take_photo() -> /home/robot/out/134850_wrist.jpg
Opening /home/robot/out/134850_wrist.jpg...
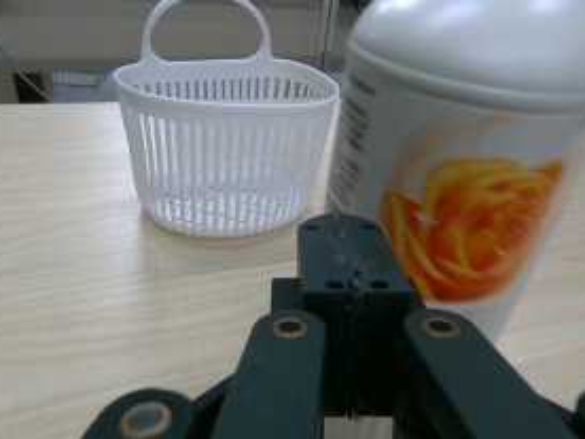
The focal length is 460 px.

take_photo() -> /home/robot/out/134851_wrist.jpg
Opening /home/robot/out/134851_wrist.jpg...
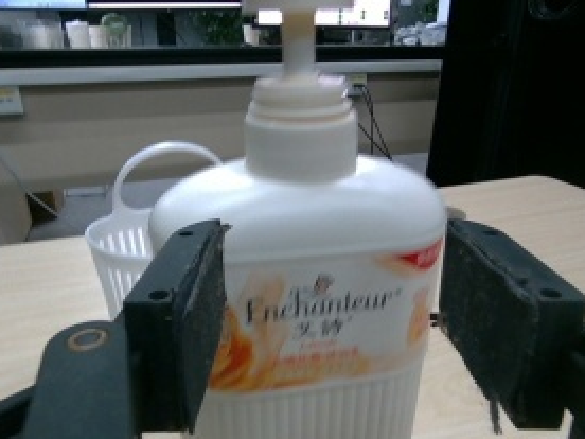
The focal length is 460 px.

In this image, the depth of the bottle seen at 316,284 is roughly 13.1 cm.
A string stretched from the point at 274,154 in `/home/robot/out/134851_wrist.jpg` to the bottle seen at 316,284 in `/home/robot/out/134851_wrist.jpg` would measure 4.0 cm.
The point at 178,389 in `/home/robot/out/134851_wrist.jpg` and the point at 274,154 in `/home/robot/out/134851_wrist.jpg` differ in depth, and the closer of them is the point at 178,389 in `/home/robot/out/134851_wrist.jpg`.
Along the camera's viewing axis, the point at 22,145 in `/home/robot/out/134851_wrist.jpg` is 144.1 cm out.
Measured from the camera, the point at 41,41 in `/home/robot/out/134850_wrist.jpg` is 138.5 cm away.
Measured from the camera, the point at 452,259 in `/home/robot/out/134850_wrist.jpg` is 12.8 cm away.
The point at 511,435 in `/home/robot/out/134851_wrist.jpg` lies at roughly 27.6 cm from the camera.
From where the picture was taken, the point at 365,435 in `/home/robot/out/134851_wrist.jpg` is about 15.1 cm away.
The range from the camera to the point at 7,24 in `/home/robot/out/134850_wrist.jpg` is 133.4 cm.
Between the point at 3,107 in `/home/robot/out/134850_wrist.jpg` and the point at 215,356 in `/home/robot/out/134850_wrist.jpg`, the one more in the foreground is the point at 215,356 in `/home/robot/out/134850_wrist.jpg`.
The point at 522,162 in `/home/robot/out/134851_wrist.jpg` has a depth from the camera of 149.1 cm.
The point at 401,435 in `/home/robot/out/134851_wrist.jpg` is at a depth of 15.9 cm.
